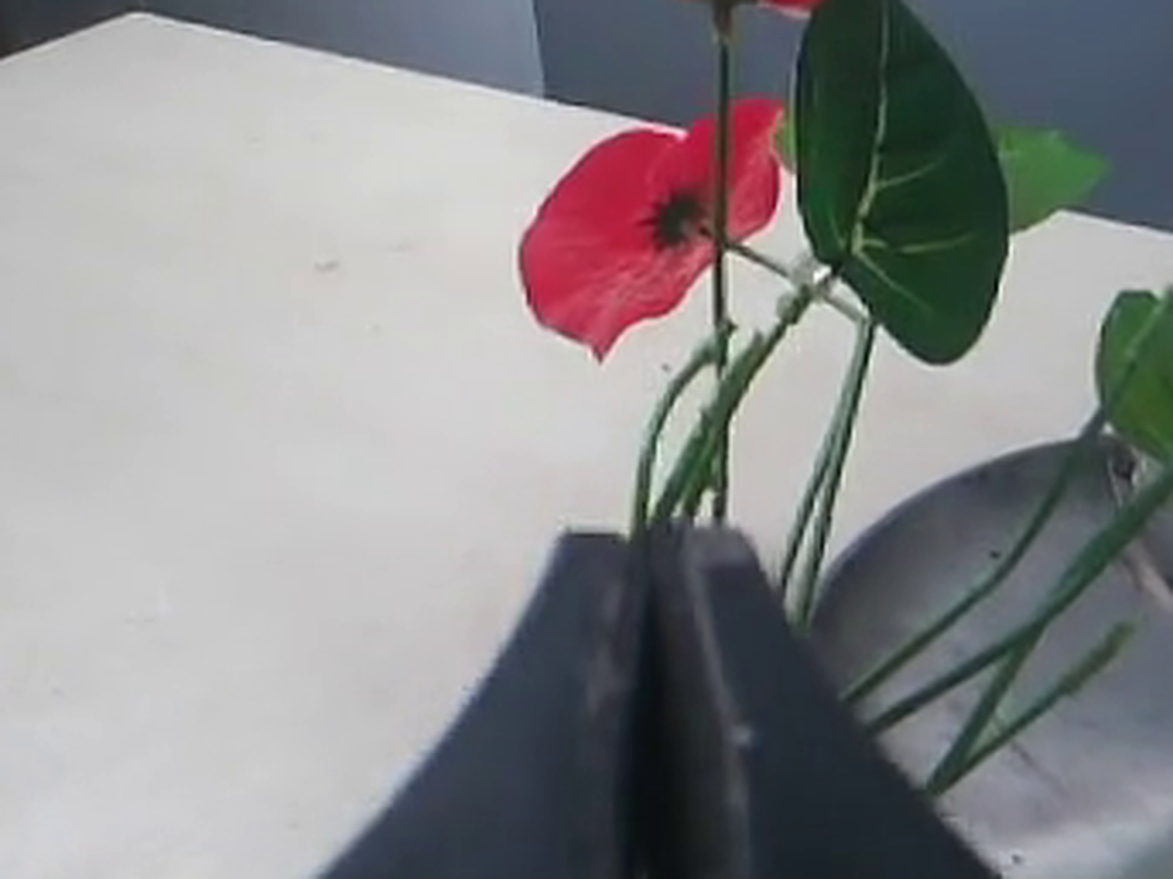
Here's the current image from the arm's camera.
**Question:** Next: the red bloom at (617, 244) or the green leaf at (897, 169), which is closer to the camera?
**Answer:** I'd say the green leaf.

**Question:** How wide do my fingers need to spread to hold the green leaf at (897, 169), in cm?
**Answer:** Roughly 4.0 centimetres.

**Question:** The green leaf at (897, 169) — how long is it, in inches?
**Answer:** Looks like 2.8 inches.

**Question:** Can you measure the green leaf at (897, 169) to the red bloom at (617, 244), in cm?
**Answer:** Roughly 8.3 centimetres.

